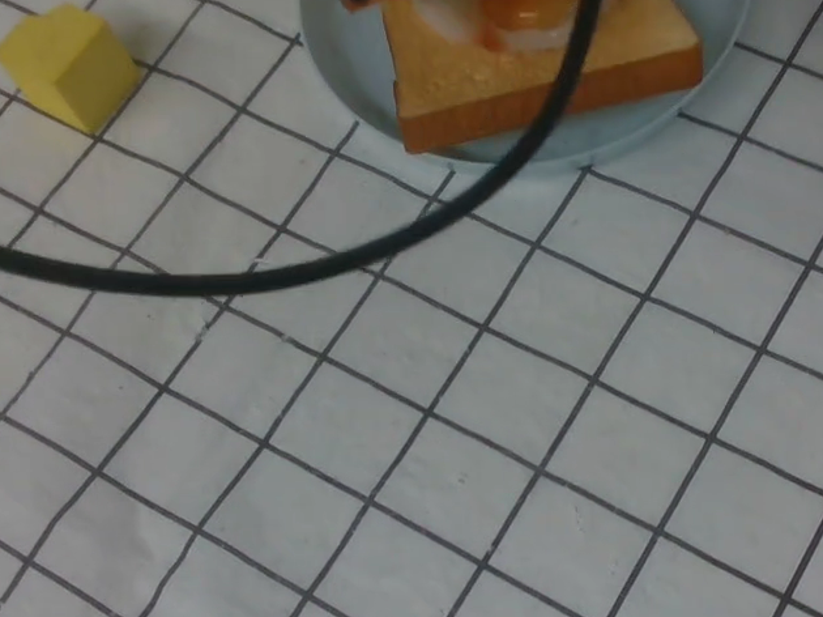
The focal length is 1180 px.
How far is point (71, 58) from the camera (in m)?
0.486
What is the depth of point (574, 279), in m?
0.458
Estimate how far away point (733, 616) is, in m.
0.401
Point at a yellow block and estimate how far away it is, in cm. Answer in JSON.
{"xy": [67, 62], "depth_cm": 48.5}
